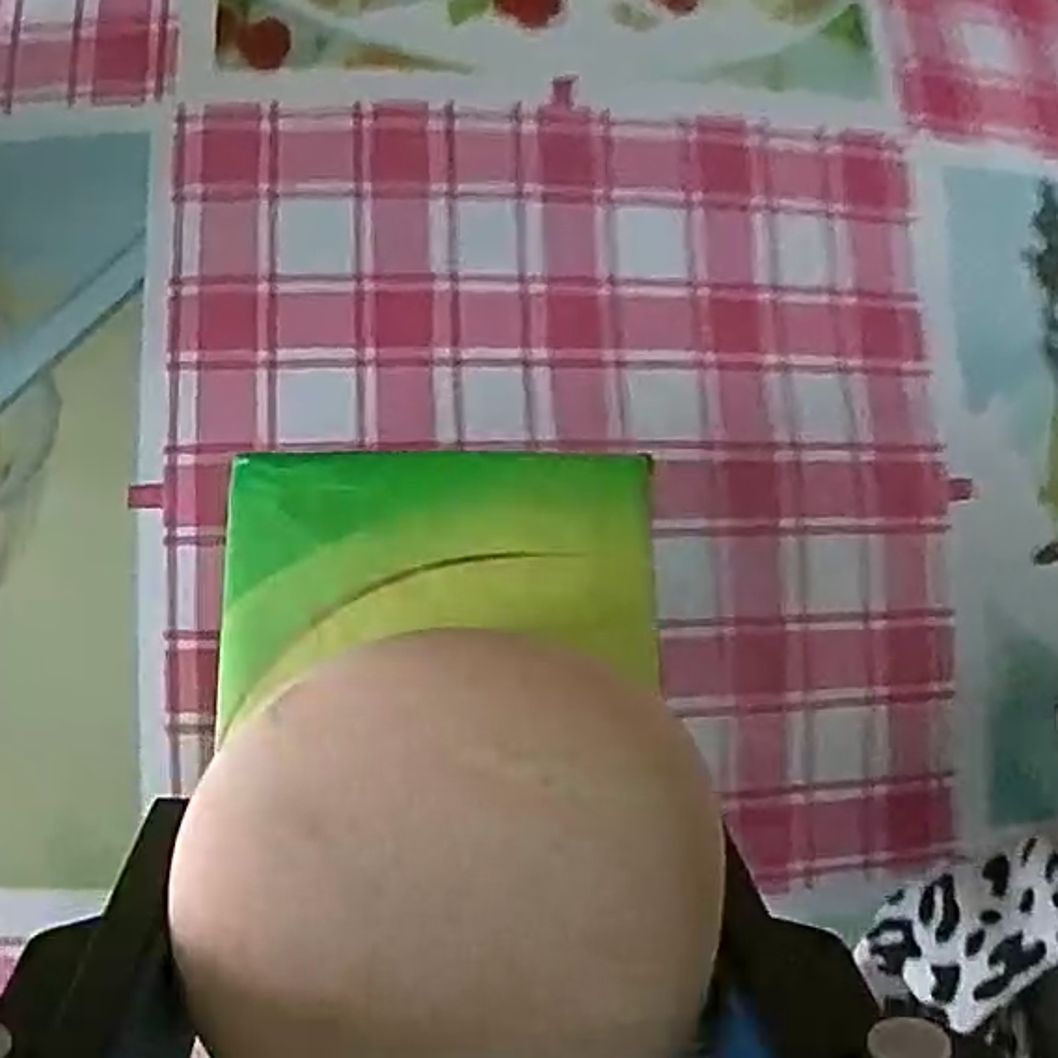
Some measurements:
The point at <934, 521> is 0cm above the tabletop.
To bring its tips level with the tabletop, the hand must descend 3cm.
